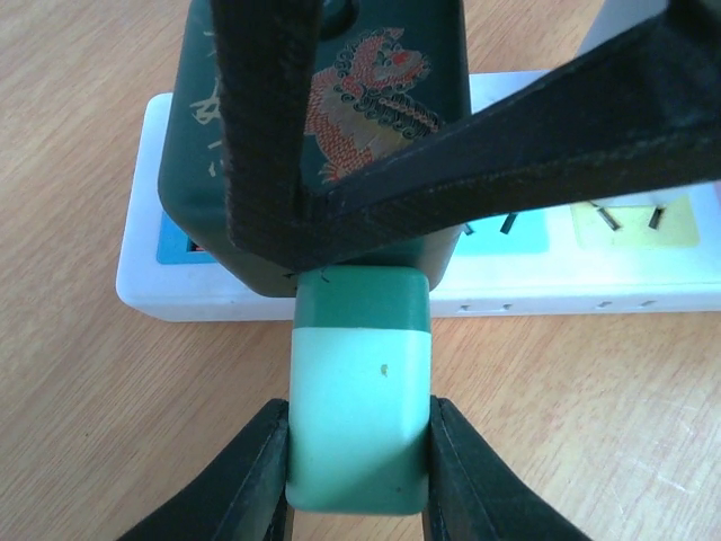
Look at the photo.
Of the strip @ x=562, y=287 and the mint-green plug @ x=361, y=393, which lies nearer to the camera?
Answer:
mint-green plug
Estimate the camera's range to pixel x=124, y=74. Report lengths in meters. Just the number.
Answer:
0.201
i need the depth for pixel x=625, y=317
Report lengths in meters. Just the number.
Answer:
0.147
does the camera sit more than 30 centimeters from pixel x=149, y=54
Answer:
No.
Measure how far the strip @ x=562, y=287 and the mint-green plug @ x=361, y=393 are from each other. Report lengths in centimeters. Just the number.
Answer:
7.5
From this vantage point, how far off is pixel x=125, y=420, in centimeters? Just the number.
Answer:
15.1
